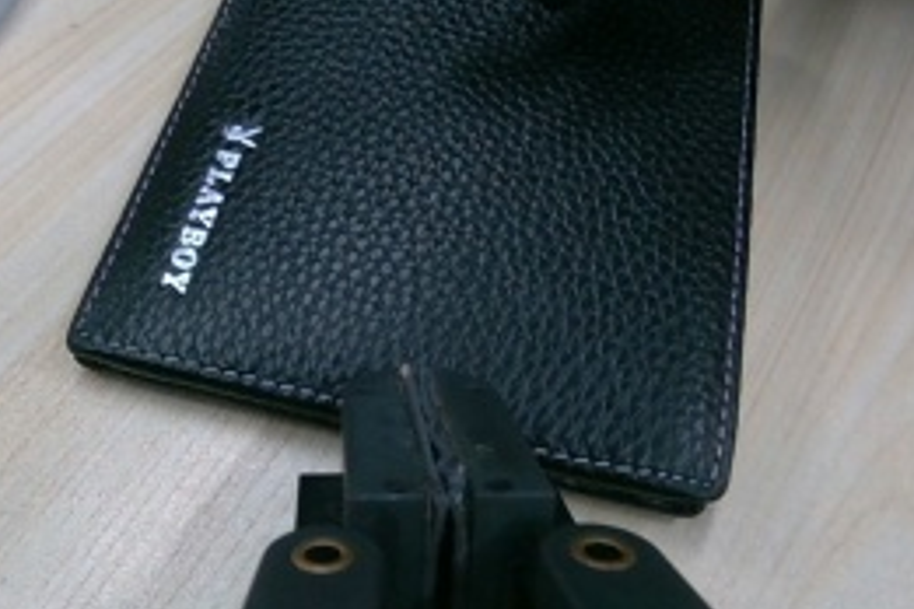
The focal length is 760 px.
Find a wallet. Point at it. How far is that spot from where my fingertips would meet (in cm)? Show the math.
Where the fingertips would meet: at (418, 428), depth: about 11.4 cm
Wallet: at (442, 194), depth: about 12.4 cm
Ahead = object depth - fingertip depth = 12.4 - 11.4 = 1.0 cm
Right of the fingertips: about 0.5 cm
Down from the fingertips: about -3.7 cm
Distance = sqrt(ahead^2 + right^2 + down^2) = sqrt(1.0^2 + 0.5^2 + (-3.7)^2) = 3.9 cm
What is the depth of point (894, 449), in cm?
11.9
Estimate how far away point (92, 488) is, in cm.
11.1
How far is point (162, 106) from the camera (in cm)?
14.7
